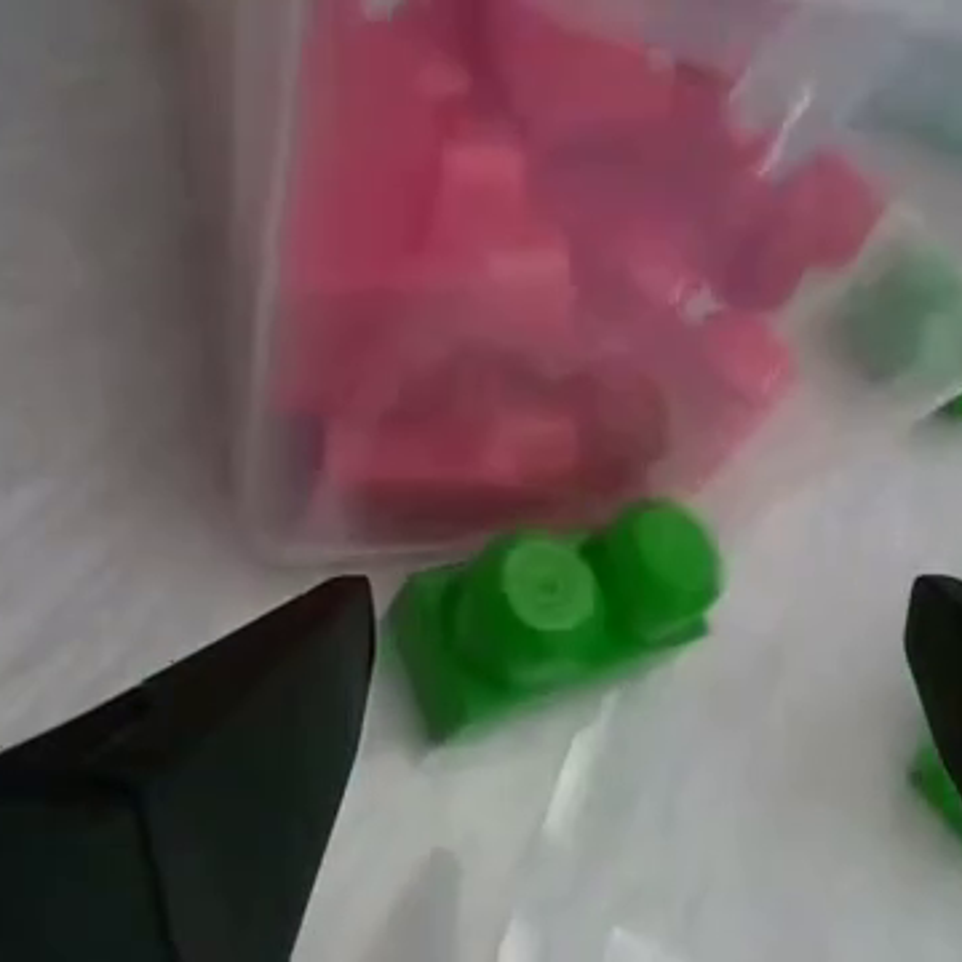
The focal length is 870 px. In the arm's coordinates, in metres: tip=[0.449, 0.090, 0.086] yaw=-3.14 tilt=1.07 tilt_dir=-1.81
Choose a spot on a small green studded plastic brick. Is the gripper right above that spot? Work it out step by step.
Small green studded plastic brick: pixel (519, 623)
Going straight down, the gripper lands at: (432, 813)
Offset right in the picture: about 0.002 m
Offset up in the picture: about 0.022 m
Picture right, in the arm's axes = (cos(yaw), sin(yaw)) = (cos(-3.14), sin(-3.14)) = (-1.000, -0.002)
Picture up, in the arm's axes = (-sin(yaw), cos(yaw)) = (0.002, -1.000)
Move = offset right * picture right + offset up * picture up = 0.002 * (-1.000, -0.002) + 0.022 * (0.002, -1.000) = (-0.002, -0.022) m
Goal = tip + move = (0.449, 0.090) + (-0.002, -0.022) = (0.447, 0.068) m
Length of the move = sqrt((-0.002)^2 + (-0.022)^2) = 0.022 m
Lined up (within 0.02 m)? 0.022 >= 0.02, so no
